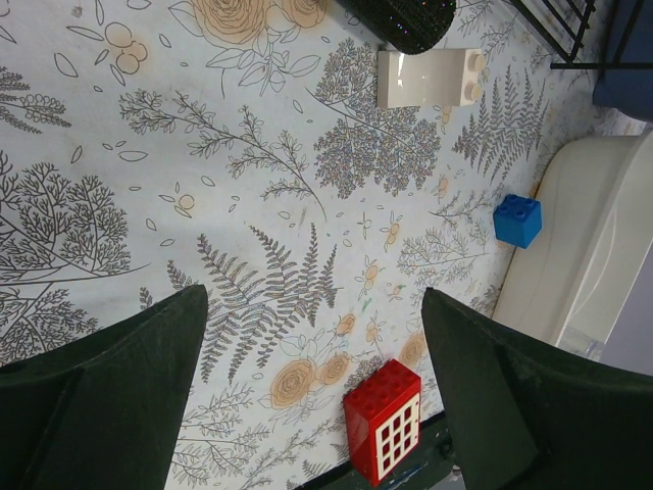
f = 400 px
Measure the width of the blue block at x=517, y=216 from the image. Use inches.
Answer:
1.9 inches
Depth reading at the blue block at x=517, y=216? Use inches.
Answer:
14.8 inches
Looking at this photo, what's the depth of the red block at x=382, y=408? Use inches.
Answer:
12.7 inches
